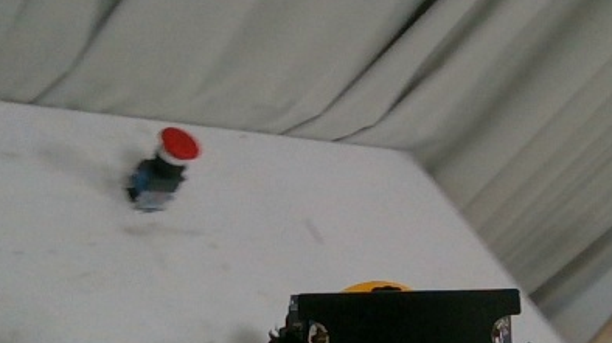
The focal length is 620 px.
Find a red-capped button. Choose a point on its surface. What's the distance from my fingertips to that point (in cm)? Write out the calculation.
Where the fingertips would meet: pixel (393, 340), depth ≈ 10.2 cm
Red-capped button: pixel (180, 146), depth ≈ 54.1 cm
Forward = object depth - fingertip depth = 54.1 - 10.2 = 43.9 cm
Right of the fingertips ≈ -14.7 cm
Down from the fingertips ≈ -7.7 cm
Distance = √(forward² + right² + down²) = √(43.9² + (-14.7)² + (-7.7)²) = 46.9 cm
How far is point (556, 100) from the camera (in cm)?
94.8
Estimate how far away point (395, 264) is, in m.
0.77
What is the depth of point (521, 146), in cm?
101.0
